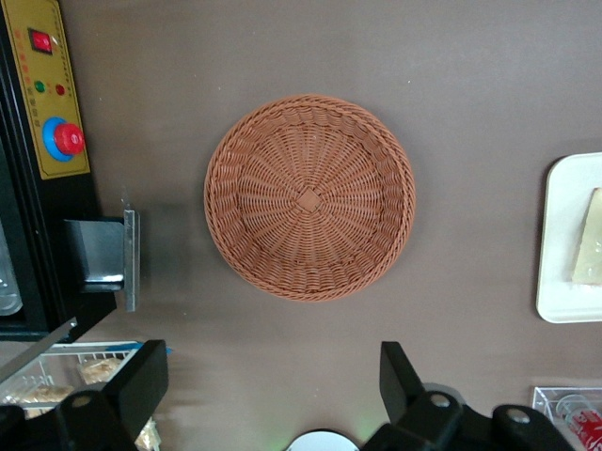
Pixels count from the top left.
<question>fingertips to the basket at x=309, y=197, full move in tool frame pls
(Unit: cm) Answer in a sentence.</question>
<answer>Shift 2.4 centimetres to the right, 3.7 centimetres up and 39.1 centimetres forward.</answer>
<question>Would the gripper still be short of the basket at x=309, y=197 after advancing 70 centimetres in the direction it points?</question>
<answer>nope</answer>
